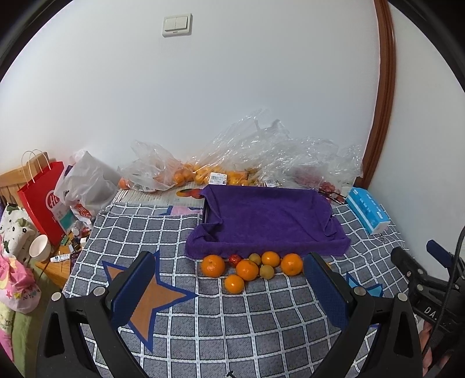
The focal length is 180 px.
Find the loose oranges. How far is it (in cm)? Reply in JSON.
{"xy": [247, 269], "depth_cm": 28.5}
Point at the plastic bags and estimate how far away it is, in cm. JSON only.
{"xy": [261, 154], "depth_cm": 52.0}
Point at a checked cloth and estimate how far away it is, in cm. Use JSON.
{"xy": [232, 329], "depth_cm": 21.6}
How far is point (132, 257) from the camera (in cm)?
30.7
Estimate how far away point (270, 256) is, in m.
0.315
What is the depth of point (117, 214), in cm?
39.5
